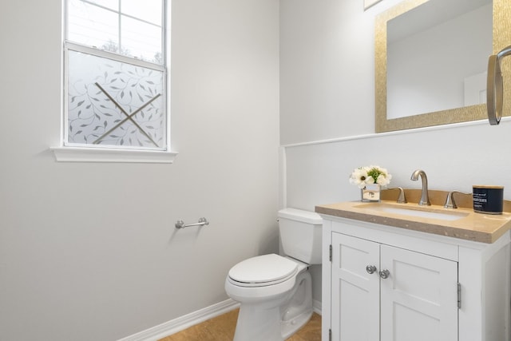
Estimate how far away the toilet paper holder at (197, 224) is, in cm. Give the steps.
Opposite edges: (174, 225), (208, 221)
Actual span ≈ 23.3 cm
Span in the image = sqrt((208 - 174)^2 + (225 - 221)^2) = 34 px
Focal length ≈ 250 px
Depth = focal length * actual span / span in the image = 250 * 23.3 / 34 = 171.3 cm
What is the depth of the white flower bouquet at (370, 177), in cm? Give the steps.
Opposite edges: (349, 179), (391, 176)
Actual span ≈ 23.3 cm
Span in the image = sqrt((391 - 349)^2 + (179 - 176)^2) = 42 px
Depth = focal length * actual span / span in the image = 250 * 23.3 / 42 = 138.7 cm
